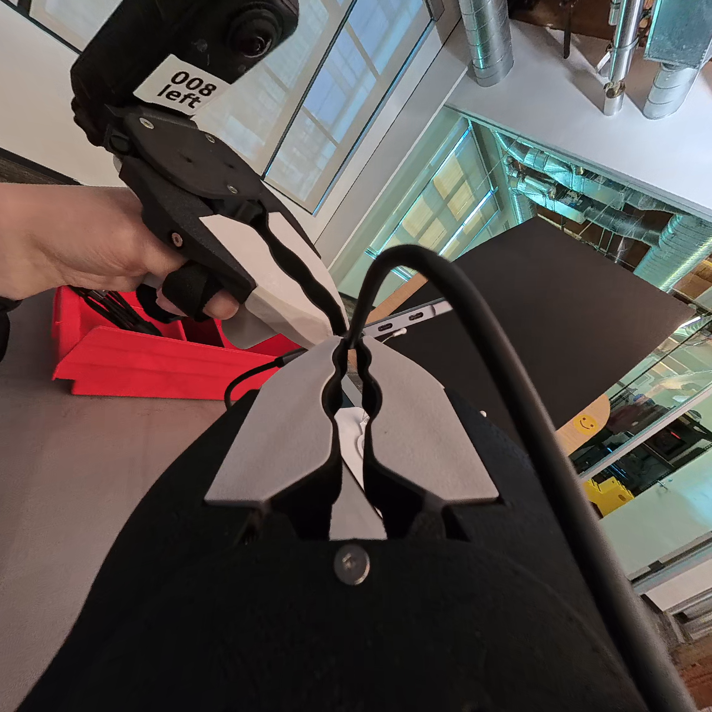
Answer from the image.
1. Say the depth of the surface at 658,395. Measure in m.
4.17 m.
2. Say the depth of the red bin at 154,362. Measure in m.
0.32 m.
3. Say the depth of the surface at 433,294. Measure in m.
0.50 m.
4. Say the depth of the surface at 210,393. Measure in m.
0.40 m.
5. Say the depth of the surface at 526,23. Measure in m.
2.61 m.
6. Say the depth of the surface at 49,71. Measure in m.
1.71 m.
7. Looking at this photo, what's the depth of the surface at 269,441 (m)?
0.08 m.
